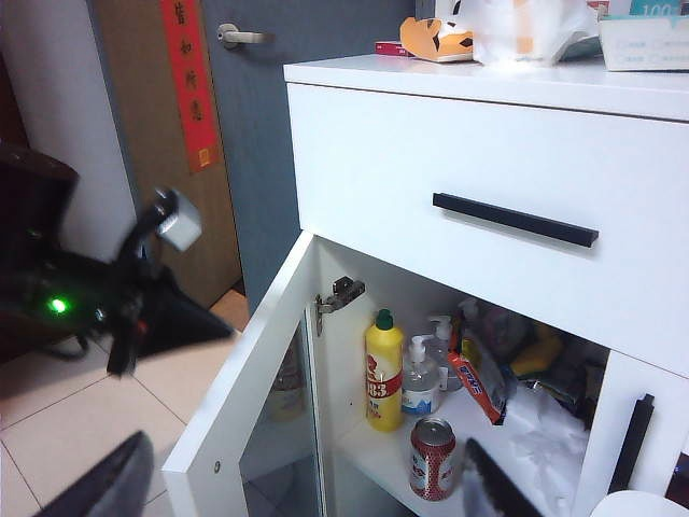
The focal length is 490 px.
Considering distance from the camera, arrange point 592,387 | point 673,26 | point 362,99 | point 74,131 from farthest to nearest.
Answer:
point 74,131 > point 592,387 > point 362,99 > point 673,26

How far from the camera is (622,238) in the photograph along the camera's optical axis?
0.363 m

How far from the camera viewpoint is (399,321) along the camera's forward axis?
2.841 ft

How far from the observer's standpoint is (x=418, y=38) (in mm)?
539

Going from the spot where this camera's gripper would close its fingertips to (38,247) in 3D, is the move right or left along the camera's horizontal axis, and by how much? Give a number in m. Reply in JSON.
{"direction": "left", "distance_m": 0.210}

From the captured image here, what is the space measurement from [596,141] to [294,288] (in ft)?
1.208

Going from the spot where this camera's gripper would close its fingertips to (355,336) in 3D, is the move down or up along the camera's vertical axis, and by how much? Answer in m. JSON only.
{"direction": "down", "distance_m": 0.091}

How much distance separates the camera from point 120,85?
1547 mm

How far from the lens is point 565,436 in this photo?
32.08 inches

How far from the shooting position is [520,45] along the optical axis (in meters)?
0.445

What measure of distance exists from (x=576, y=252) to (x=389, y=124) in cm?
21.4

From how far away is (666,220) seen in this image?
0.338 metres

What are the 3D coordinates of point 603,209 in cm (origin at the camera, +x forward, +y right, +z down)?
(36.7, 18.8, -3.5)

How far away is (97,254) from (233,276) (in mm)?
562

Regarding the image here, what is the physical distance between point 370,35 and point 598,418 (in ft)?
2.959

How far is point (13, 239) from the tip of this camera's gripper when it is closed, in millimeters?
319

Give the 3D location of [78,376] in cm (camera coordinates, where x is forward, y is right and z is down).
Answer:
(179.5, -99.4, 43.6)

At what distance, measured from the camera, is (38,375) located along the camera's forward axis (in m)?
1.807

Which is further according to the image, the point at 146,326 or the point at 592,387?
the point at 592,387

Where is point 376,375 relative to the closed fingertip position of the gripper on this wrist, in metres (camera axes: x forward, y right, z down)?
(0.714, 0.051, 0.159)

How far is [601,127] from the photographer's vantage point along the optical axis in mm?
349

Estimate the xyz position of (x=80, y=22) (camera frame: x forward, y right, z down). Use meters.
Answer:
(1.741, -0.960, -0.833)

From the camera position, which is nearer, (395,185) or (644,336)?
(644,336)

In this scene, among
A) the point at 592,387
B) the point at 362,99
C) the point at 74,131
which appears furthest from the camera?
the point at 74,131

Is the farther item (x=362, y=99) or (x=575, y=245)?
(x=362, y=99)

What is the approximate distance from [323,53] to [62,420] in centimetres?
141.3

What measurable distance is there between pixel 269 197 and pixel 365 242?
2.620 ft
